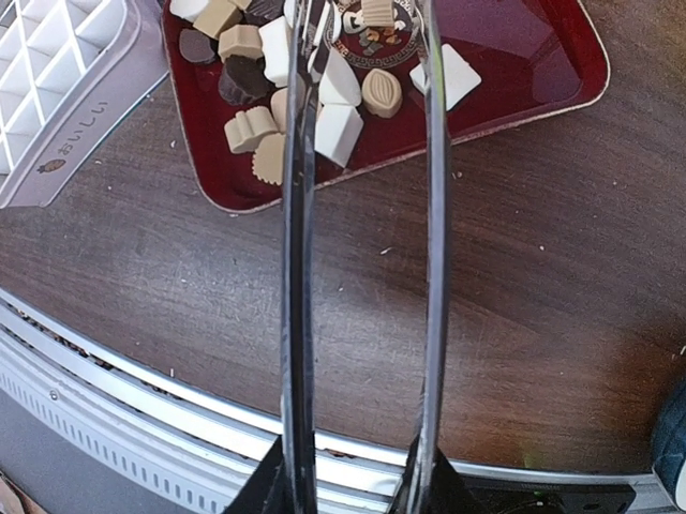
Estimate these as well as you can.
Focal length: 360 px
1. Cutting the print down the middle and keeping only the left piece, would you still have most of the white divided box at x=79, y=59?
yes
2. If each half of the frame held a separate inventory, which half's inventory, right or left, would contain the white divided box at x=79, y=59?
left
